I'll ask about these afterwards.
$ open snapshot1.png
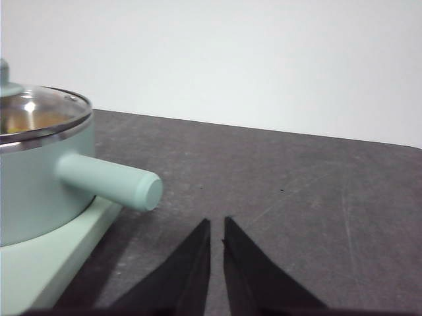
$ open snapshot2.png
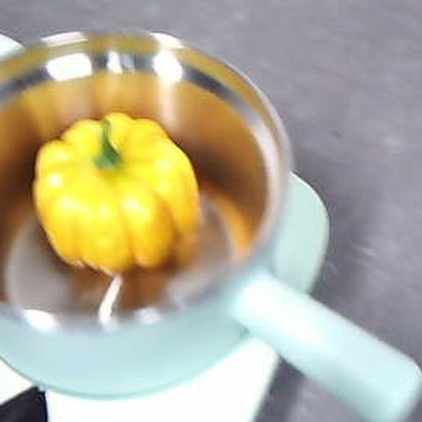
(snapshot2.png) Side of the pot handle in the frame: right.
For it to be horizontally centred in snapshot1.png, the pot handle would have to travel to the right.
